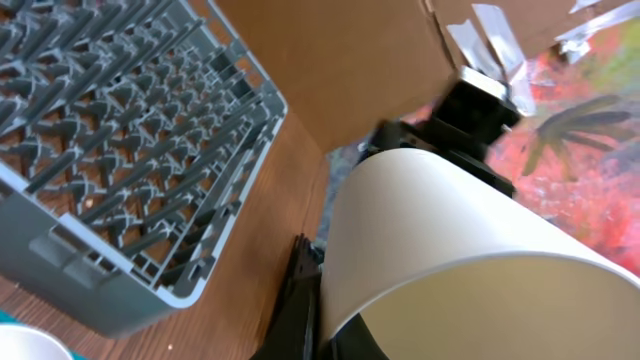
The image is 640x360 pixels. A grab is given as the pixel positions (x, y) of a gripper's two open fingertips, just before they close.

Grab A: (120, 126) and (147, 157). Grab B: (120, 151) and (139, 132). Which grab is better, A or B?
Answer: B

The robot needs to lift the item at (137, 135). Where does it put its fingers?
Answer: [[113, 149], [142, 129]]

